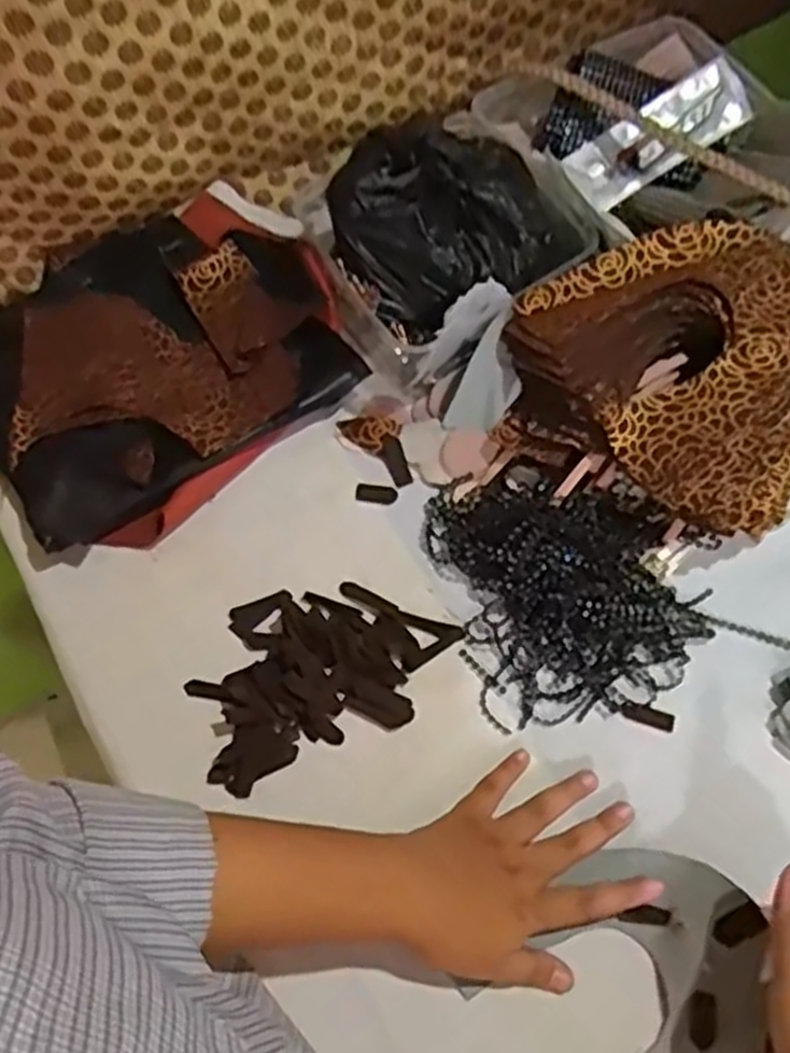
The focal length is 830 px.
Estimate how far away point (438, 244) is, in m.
0.51
